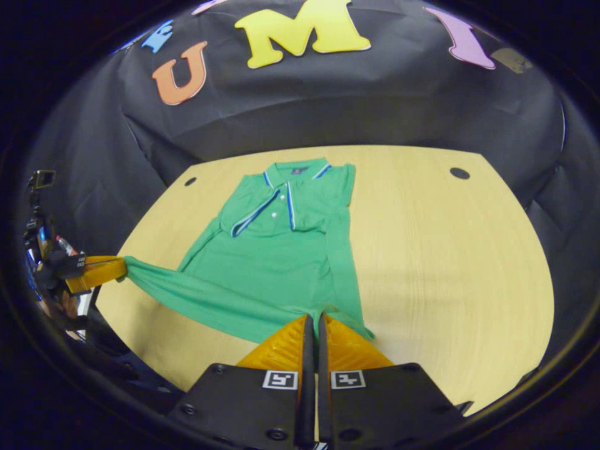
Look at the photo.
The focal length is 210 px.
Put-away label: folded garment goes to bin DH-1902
[request] how far is pixel column 334, row 345 from the black cloth wall at column 351, row 107 in real life
[reply] 58.8 cm
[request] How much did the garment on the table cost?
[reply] Can't tell from the photo.
[request] Where along the depth axis is the black cloth wall at column 351, row 107, counting from the camera?
[reply] 45.3 cm
[request] Pixel column 230, row 105 from the collar at column 294, row 170, distance?
[reply] 35.4 cm
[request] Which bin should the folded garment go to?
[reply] DH-1902
[request] Check whether the distance from the camera to the collar at column 294, row 170 exceeds 40 cm.
[reply] yes
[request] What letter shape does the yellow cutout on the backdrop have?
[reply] The letter M.
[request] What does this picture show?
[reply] A green polo shirt lies partly folded on a wooden table while grippers hold it, with colourful letters on a black backdrop behind.
